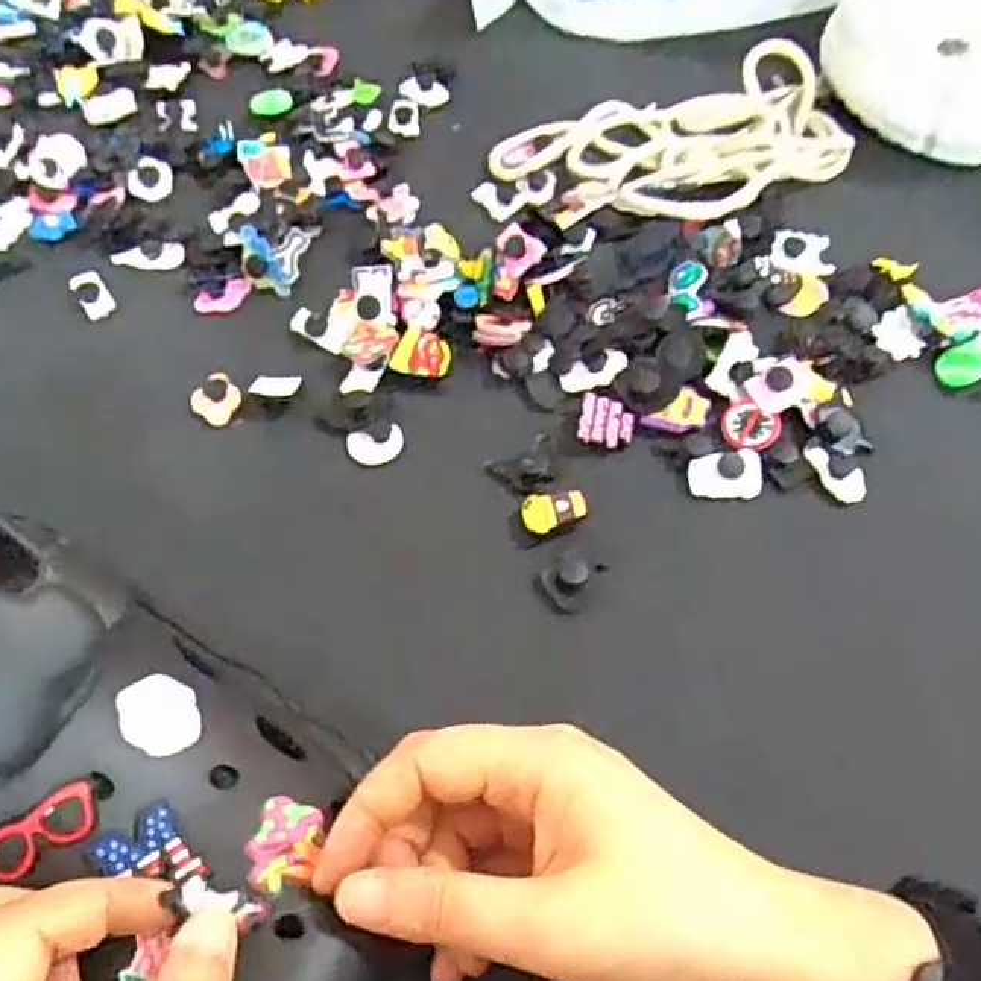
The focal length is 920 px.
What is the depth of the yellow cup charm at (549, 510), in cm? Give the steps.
Endpoints: (519, 517), (588, 511)
Physical span: about 2.9 cm
Apparent span = sqrt((588 - 519)^2 + (517 - 511)^2) = 69 px
Depth = focal length * physical span / apparent span = 920 * 2.9 / 69 = 38.7 cm
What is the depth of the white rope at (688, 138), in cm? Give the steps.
Endpoints: (475, 201), (816, 72)
Physical span: about 19.4 cm
Apparent span = sqrt((816 - 475)^2 + (201 - 72)^2) = 365 px
Depth = focal length * physical span / apparent span = 920 * 19.4 / 365 = 48.9 cm
